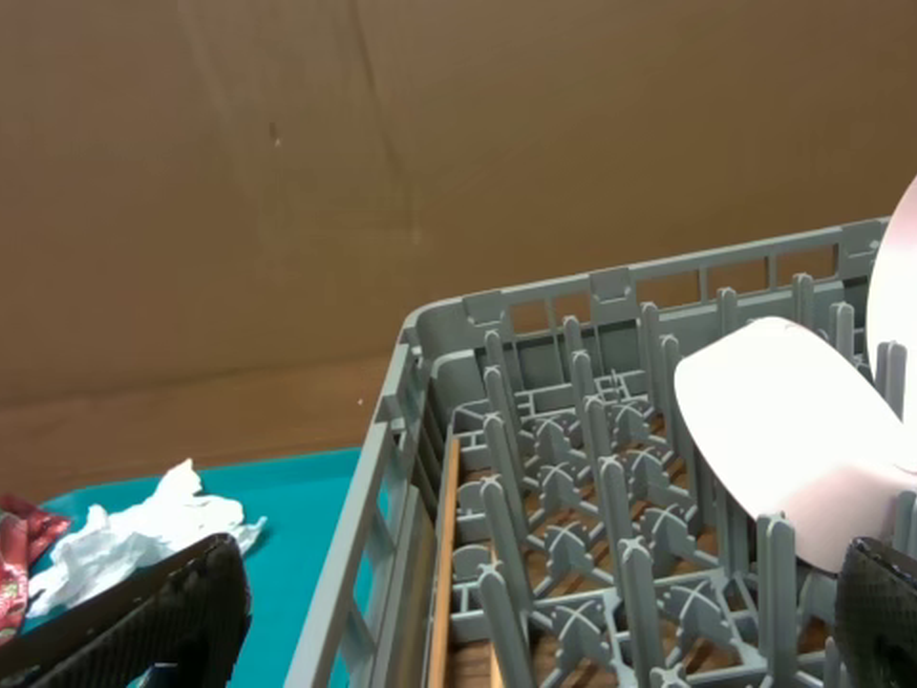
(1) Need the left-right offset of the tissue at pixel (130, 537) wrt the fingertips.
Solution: 25.3 cm left
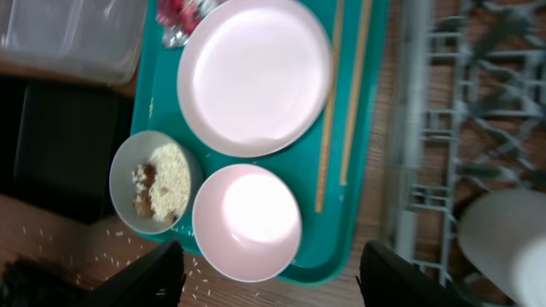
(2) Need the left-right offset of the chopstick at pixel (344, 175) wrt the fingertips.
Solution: 7.7 cm right
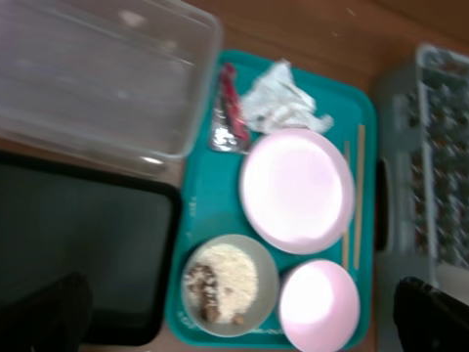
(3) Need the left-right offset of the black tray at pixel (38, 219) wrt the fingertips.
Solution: 24.0 cm left
